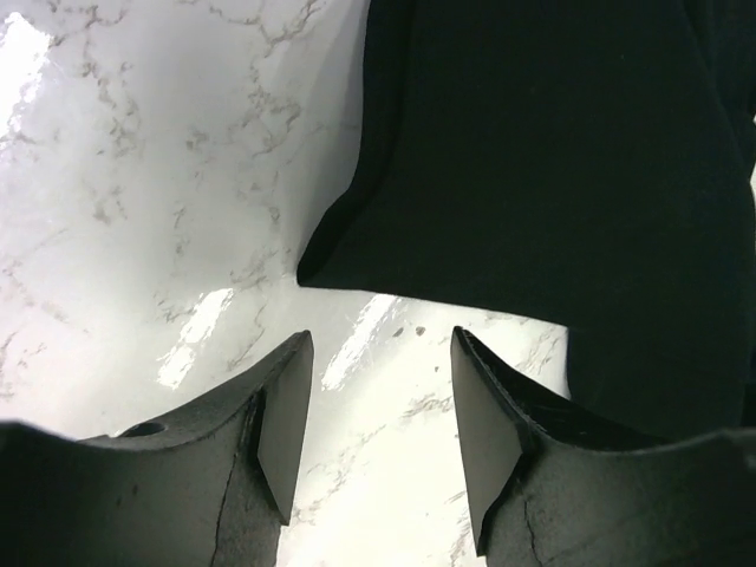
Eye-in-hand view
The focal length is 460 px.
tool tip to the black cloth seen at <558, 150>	11.9 cm
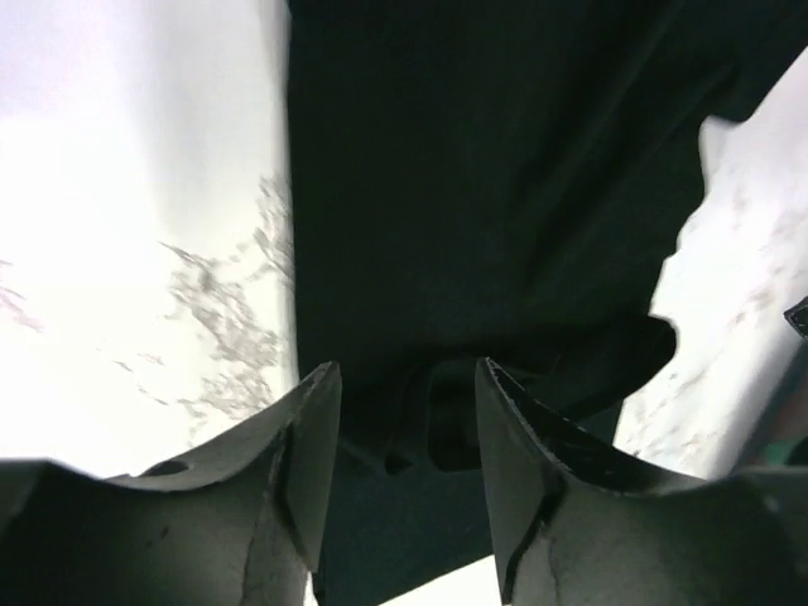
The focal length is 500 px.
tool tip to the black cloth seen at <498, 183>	13.1 cm
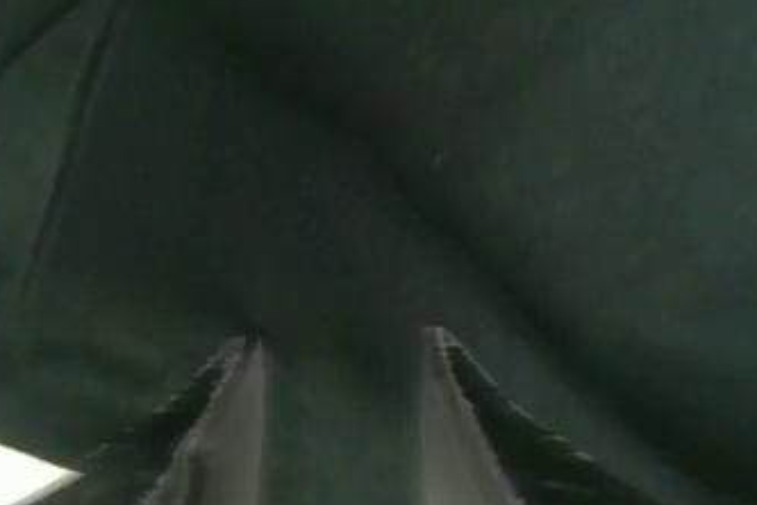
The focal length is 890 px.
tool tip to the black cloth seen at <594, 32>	11.0 cm
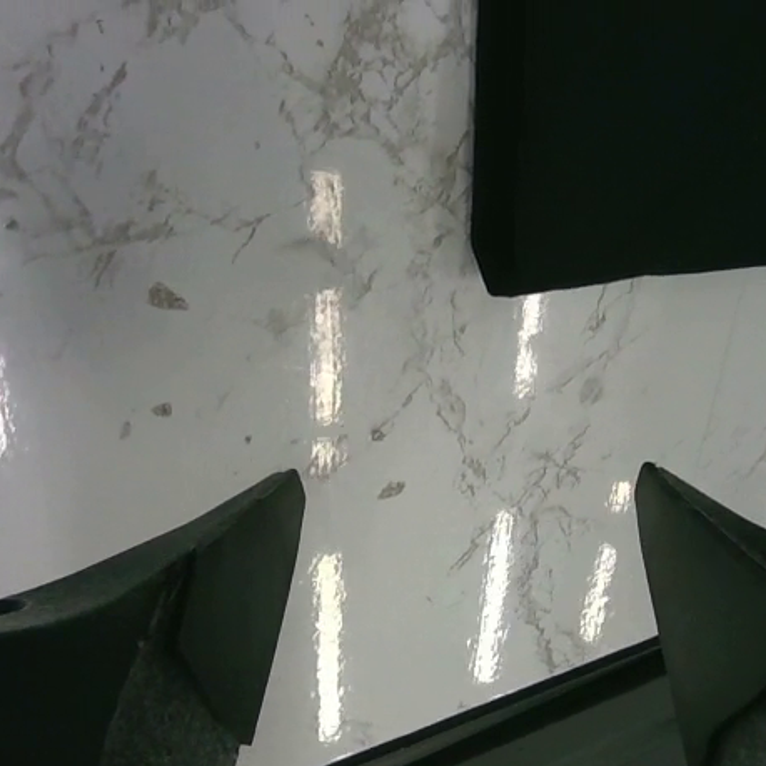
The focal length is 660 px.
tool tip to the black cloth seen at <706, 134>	17.3 cm
